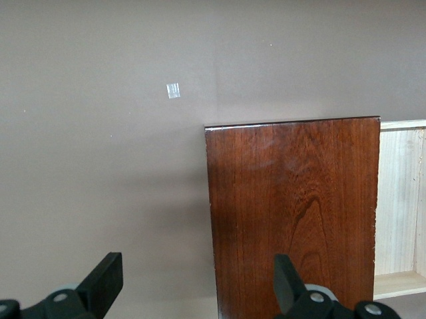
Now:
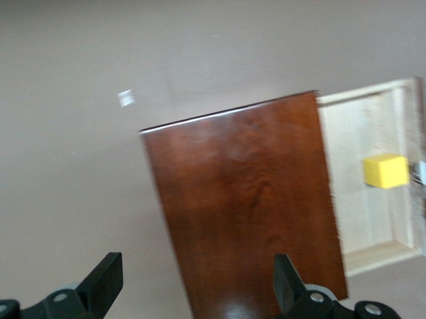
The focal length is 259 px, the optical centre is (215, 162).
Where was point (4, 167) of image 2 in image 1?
[39, 140]
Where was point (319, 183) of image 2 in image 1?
[365, 206]
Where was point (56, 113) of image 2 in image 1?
[101, 94]
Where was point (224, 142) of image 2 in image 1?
[283, 152]
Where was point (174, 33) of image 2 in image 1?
[231, 35]
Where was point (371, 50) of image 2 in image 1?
[417, 84]
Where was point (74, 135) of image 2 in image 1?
[115, 119]
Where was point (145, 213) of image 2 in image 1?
[170, 208]
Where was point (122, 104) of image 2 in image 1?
[168, 96]
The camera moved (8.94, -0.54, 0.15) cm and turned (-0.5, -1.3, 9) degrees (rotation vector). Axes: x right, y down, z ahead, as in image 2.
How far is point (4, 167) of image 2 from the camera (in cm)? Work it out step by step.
Same point in image 1: (39, 140)
Lens distortion: small
Corrected for the turn = (39, 140) rotated by (0.5, 1.3, -9) degrees = (46, 165)
Parallax in x = 46 - 4 = 42 px
Pixels from centre = 46 - 215 = -169 px
Depth = (focal length · move right - pixels from centre · move ahead) / parallax = (259 · 8.94 - (-169) · 0.15) / 42 = (2315.46 - (-25.35)) / 42 = 2340.81 / 42 = 55.7 cm
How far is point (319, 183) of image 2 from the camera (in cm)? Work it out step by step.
Same point in image 1: (365, 206)
Lens distortion: small
Corrected for the turn = (365, 206) rotated by (0.5, 1.3, -9) degrees = (378, 180)
Parallax in x = 378 - 319 = 59 px
Pixels from centre = 378 - 215 = 163 px
Depth = (focal length · move right - pixels from centre · move ahead) / parallax = (259 · 8.94 - 163 · 0.15) / 59 = (2315.46 - 24.45) / 59 = 2291.01 / 59 = 38.8 cm
